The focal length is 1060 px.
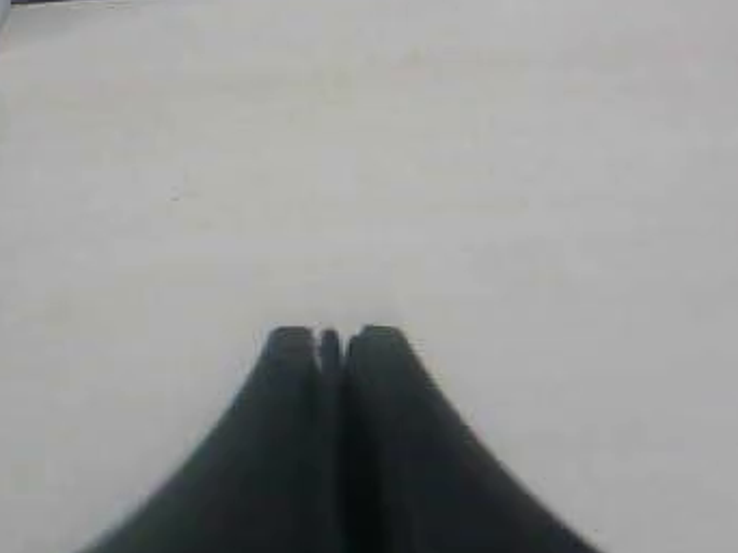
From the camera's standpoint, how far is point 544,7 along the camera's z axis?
60.7cm

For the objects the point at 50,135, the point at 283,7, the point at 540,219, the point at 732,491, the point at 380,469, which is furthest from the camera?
the point at 283,7

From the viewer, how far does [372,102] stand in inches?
21.33

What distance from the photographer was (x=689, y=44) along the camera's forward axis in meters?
0.56

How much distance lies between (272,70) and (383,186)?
0.439 feet

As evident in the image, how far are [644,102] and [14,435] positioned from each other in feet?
1.07

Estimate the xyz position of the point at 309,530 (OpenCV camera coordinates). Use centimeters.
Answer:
(-0.4, 1.8, 7.8)

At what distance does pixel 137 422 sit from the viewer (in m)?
0.38

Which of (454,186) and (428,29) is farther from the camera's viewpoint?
(428,29)

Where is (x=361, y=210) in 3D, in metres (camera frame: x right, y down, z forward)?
(-0.003, -0.029, 0.469)

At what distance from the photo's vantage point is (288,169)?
1.646 ft

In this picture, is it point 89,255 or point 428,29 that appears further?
point 428,29

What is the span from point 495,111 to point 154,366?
22.0 cm

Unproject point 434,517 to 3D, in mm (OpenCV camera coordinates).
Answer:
(5, 18, 80)

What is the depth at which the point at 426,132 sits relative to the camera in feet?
1.69

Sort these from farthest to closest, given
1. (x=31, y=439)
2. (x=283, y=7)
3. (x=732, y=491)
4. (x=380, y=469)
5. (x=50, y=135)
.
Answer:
(x=283, y=7)
(x=50, y=135)
(x=31, y=439)
(x=732, y=491)
(x=380, y=469)

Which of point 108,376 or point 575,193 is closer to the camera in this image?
point 108,376

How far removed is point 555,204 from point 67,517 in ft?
0.77

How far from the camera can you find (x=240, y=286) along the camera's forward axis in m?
0.44

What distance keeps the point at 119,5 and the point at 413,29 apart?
19.5 centimetres

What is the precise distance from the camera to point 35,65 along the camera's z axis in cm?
60.5

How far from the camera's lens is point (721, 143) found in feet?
1.59

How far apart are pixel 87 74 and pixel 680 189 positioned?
13.06 inches
